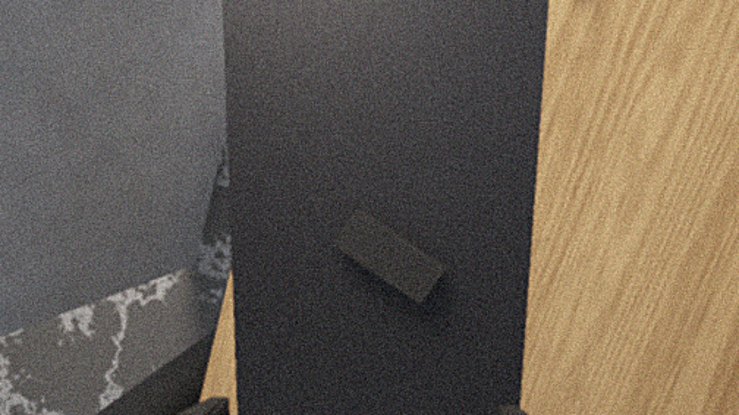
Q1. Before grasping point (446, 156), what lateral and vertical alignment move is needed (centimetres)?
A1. 5.4 right / 9.8 up

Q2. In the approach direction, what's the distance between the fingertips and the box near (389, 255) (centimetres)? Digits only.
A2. 29.8

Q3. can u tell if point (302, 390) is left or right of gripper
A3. left

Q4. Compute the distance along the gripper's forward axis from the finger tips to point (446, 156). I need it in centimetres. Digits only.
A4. 31.8

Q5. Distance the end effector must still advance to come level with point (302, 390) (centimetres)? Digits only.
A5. 32.9

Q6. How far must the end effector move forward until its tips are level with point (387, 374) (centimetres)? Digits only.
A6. 32.5

